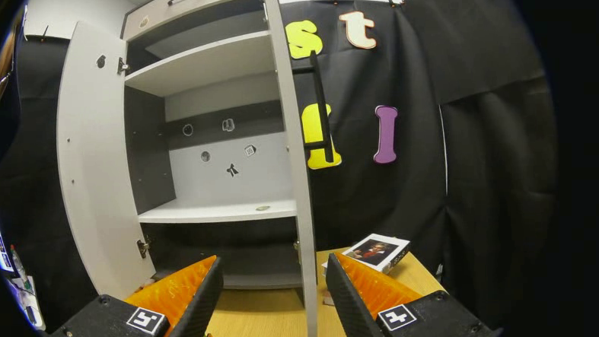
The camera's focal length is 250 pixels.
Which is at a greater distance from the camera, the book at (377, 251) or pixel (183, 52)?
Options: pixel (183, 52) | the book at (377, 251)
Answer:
the book at (377, 251)
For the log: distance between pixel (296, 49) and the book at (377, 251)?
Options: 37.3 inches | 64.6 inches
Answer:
37.3 inches
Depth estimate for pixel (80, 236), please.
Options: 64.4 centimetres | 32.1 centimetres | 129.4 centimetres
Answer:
32.1 centimetres
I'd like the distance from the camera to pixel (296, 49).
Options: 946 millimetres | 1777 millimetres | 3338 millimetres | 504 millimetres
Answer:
946 millimetres
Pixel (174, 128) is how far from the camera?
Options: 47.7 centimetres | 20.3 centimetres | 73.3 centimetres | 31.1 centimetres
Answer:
73.3 centimetres
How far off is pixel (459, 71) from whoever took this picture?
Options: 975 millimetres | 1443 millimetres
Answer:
975 millimetres
